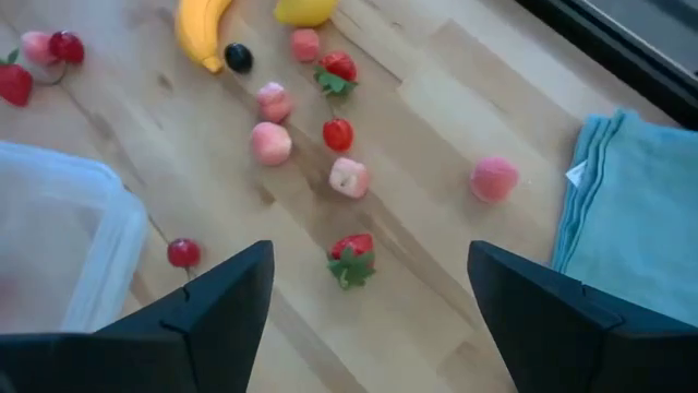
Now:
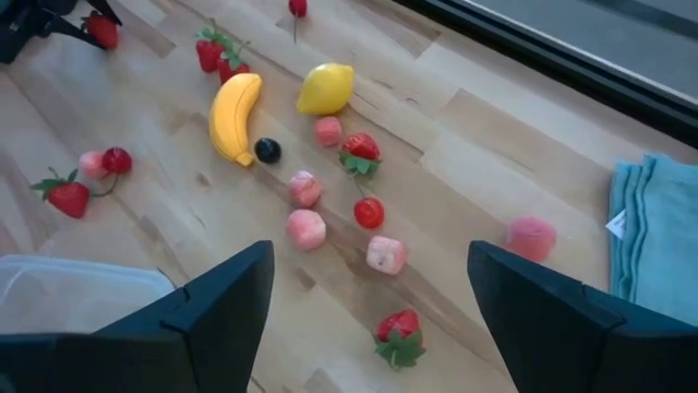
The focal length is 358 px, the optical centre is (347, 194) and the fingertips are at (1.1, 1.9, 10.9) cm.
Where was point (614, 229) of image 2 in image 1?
[572, 178]
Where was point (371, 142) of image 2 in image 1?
[349, 62]
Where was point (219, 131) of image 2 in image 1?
[186, 28]
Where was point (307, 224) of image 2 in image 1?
[272, 138]
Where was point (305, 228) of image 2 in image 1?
[270, 143]
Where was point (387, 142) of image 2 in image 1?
[366, 65]
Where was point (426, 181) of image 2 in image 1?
[401, 110]
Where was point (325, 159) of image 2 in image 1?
[299, 74]
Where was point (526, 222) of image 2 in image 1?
[491, 162]
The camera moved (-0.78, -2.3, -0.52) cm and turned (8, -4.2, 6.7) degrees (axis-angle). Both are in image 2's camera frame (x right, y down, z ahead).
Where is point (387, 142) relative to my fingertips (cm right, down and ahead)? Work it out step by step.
Same point in image 1: (366, 65)
Lens distortion: small
Corrected for the turn = (366, 65) rotated by (-8, 4.2, -6.7) degrees = (379, 116)
Disparity in y = 116 - 142 = -26 px
Pixels from centre = 116 - 194 = -78 px
Depth = (focal length * move down - pixels from centre * move ahead) / disparity = (358 * (-2.3) - (-78) * (-0.52)) / (-26) = (-823.4 - 40.56) / (-26) = -863.96 / (-26) = 33.2 cm
Right of the camera = (x - centre x) * depth / focal length = (387 - 347) * 33.2 / 358 = 3.7 cm
Down from the camera = (y - centre y) * depth / focal length = (142 - 194) * 33.2 / 358 = -4.8 cm
From the fingertips = (right, down, depth) - fingertips = (3.7, -4.8, 33.2) - (1.1, 1.9, 10.9) = (2.6, -6.7, 22.3) cm
Would closing now pinch that exact spot? no
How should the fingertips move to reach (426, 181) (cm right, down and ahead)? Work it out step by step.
Same point in image 1: (401, 110)
Lens distortion: small
Corrected for the turn = (401, 110) rotated by (-8, 4.2, -6.7) degrees = (419, 153)
Disparity in y = 153 - 181 = -28 px
Pixels from centre = 153 - 194 = -41 px
Depth = (focal length * move down - pixels from centre * move ahead) / disparity = (358 * (-2.3) - (-41) * (-0.52)) / (-28) = (-823.4 - 21.32) / (-28) = -844.72 / (-28) = 30.2 cm
Right of the camera = (x - centre x) * depth / focal length = (426 - 347) * 30.2 / 358 = 6.7 cm
Down from the camera = (y - centre y) * depth / focal length = (181 - 194) * 30.2 / 358 = -1.1 cm
From the fingertips = (right, down, depth) - fingertips = (6.7, -1.1, 30.2) - (1.1, 1.9, 10.9) = (5.6, -3.0, 19.3) cm
Would closing now pinch that exact spot? no
